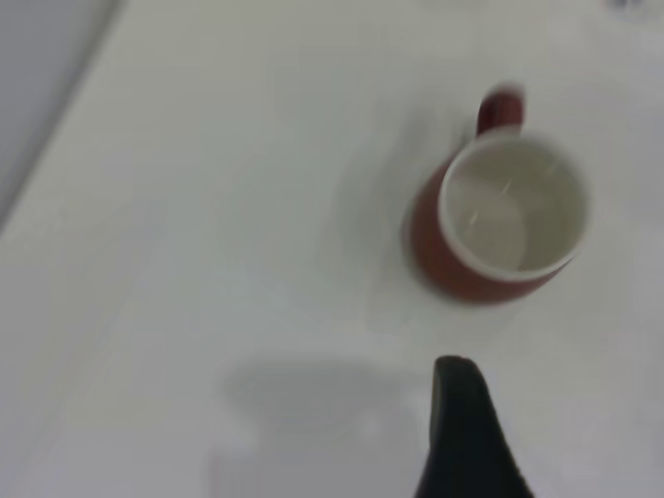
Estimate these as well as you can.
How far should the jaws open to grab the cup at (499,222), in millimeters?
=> 89 millimeters
